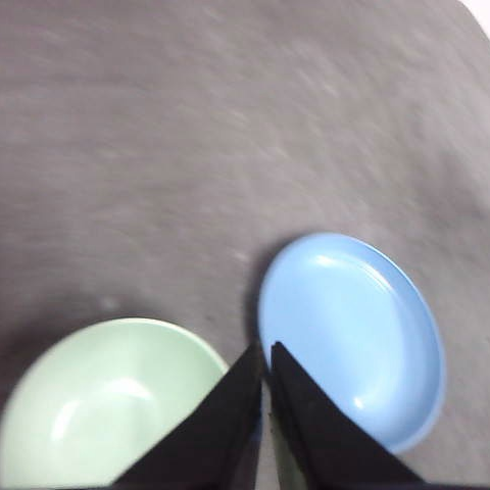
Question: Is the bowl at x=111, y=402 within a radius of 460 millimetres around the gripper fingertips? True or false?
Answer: True

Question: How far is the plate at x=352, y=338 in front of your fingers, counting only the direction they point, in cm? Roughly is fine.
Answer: 27 centimetres

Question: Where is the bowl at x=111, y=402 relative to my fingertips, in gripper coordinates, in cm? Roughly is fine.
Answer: Left: 11 centimetres, down: 14 centimetres and forward: 16 centimetres

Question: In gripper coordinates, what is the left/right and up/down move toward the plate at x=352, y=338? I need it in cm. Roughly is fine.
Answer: Right: 8 centimetres and down: 16 centimetres

